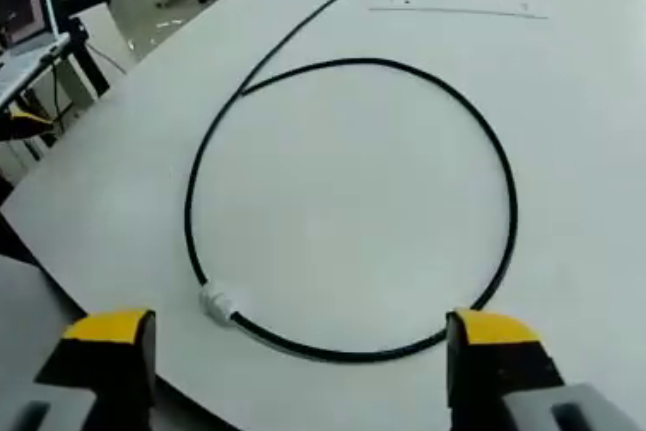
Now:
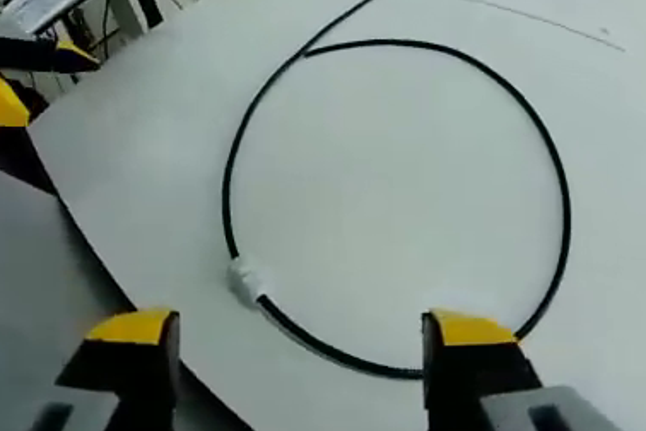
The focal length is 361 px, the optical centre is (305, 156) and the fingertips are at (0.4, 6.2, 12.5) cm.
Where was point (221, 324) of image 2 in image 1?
[199, 343]
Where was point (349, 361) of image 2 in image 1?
[329, 356]
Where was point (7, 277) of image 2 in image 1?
[2, 340]
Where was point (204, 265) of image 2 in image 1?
[175, 295]
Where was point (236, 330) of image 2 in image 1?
[215, 347]
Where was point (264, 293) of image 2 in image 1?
[236, 311]
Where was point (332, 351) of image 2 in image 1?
[311, 350]
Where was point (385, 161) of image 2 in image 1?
[331, 174]
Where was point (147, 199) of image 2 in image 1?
[118, 250]
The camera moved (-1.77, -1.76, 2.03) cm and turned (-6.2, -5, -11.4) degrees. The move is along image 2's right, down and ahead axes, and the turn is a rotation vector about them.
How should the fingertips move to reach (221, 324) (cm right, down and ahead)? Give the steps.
In image 1: (199, 343)
Lens distortion: too large to triangulate
Estimated depth ≈ 22.1 cm
Right of the camera ≈ -5.7 cm
Down from the camera ≈ 11.4 cm
From the fingertips = (right, down, depth) - fingertips = (-5.7, 11.4, 22.1) - (0.4, 6.2, 12.5) = (-6.1, 5.2, 9.6) cm
Between the fingers? no
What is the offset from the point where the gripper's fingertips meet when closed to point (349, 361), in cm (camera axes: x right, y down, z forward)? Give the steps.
In image 1: (329, 356)
Lens distortion: significant, but it mostly cancels in the depth
Without the rotation = (329, 356) rotated by (6.2, 5, 11.4) degrees = (324, 312)
Disparity in y = 312 - 361 = -49 px
Pixels from centre = 312 - 156 = 156 px
Depth = (focal length * move down - pixels from centre * move ahead) / disparity = (361 * (-1.76) - 156 * 2.03) / (-49) = (-635.36 - 316.68) / (-49) = -952.04 / (-49) = 19.4 cm
Right of the camera ≈ 2.7 cm
Down from the camera ≈ 12.6 cm
From the fingertips = (right, down, depth) - fingertips = (2.7, 12.6, 19.4) - (0.4, 6.2, 12.5) = (2.3, 6.4, 6.9) cm
Between the fingers? no
